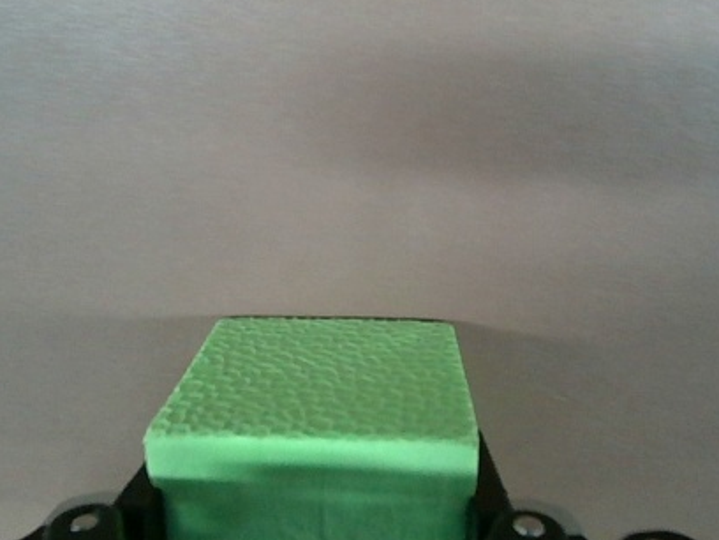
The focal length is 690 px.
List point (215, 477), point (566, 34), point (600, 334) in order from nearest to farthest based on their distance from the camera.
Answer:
point (215, 477) → point (566, 34) → point (600, 334)

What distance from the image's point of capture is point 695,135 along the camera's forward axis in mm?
165

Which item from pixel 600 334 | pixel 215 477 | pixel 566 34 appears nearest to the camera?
pixel 215 477

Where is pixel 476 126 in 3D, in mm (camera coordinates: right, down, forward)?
(29, -35, 166)

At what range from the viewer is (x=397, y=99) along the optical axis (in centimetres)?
16.5

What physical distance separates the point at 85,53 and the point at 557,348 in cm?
14.2

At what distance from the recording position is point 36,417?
196 millimetres

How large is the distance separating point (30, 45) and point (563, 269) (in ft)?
0.474

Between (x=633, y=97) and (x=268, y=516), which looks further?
(x=633, y=97)

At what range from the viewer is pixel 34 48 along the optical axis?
0.164 metres

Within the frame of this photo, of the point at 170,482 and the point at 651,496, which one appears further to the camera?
the point at 651,496

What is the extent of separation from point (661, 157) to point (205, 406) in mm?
122

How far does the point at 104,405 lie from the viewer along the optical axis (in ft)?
0.635

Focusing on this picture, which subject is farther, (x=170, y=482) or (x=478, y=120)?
(x=478, y=120)

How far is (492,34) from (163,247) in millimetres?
99

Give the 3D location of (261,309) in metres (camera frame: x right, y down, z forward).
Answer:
(-0.026, 0.010, 0.183)

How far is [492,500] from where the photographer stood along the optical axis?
0.419ft

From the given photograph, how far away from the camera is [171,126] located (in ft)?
0.554

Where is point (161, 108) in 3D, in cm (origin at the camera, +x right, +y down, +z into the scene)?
(-4.9, -4.0, 16.8)

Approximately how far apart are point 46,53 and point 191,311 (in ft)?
0.243

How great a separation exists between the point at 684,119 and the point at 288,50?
98mm

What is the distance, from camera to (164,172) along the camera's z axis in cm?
17.2

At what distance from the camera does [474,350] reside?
184mm
